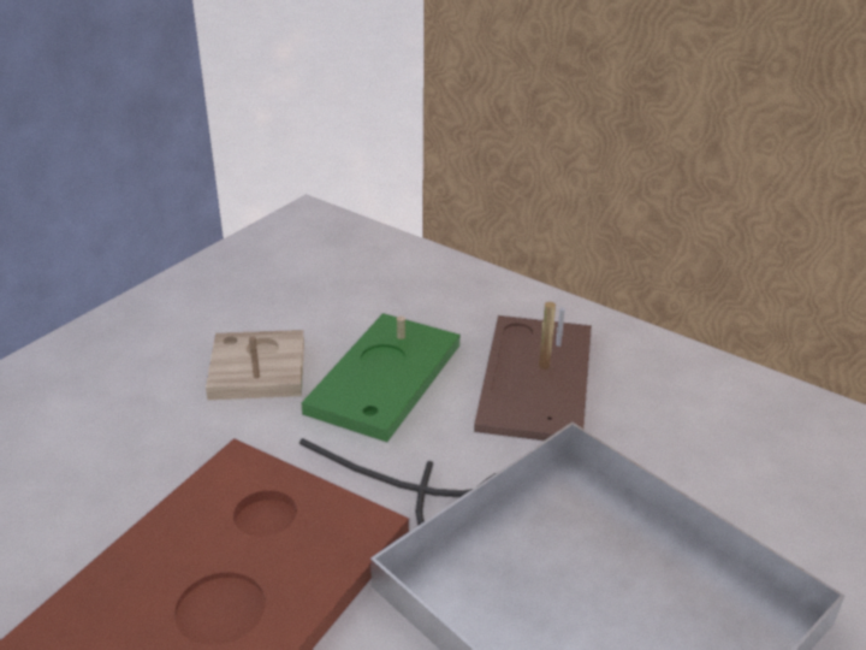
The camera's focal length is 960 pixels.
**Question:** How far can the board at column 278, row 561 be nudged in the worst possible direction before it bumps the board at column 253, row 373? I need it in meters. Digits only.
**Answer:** 0.063

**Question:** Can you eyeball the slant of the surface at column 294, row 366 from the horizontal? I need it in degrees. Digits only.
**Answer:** 1

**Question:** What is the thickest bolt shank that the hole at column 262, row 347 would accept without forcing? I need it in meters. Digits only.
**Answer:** 0.028

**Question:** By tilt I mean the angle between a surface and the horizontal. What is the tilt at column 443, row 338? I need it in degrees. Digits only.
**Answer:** 0

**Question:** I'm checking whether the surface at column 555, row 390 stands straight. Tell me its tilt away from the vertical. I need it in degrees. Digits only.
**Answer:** 90

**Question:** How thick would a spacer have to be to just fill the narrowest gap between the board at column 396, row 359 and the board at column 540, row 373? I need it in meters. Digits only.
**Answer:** 0.027

